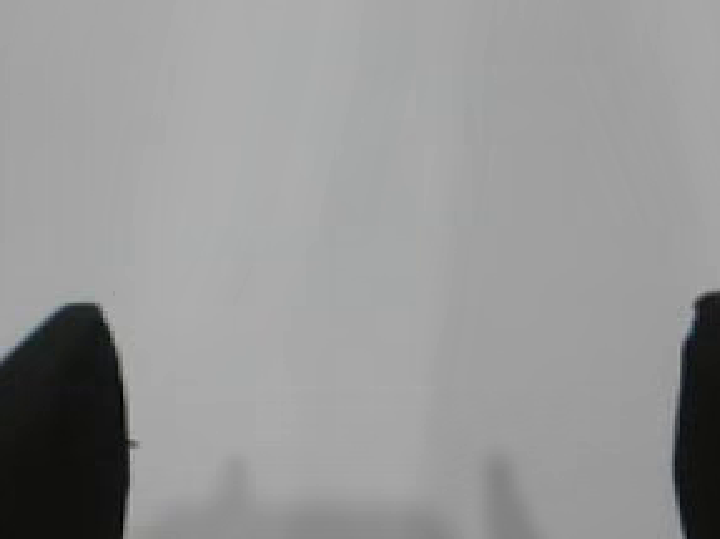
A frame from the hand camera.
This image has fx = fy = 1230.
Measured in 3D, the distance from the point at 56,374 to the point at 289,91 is 9in.
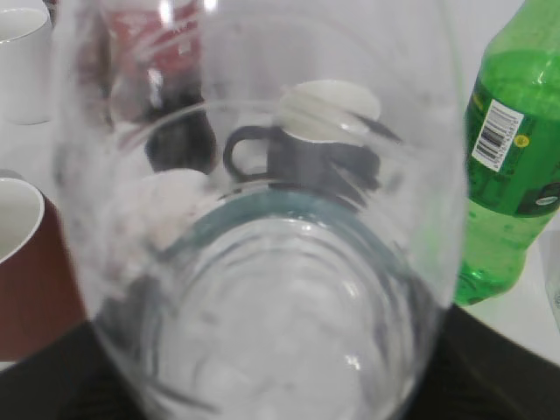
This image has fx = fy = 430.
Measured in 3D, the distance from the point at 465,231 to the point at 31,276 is 9in.
